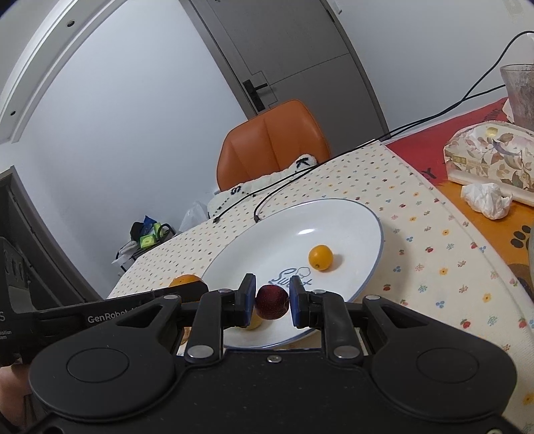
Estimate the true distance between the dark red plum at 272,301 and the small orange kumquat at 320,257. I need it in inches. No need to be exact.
5 in

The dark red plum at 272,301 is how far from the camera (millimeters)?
121 mm

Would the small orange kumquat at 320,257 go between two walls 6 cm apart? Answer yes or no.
Yes

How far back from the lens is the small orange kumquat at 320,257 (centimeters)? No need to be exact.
24 cm

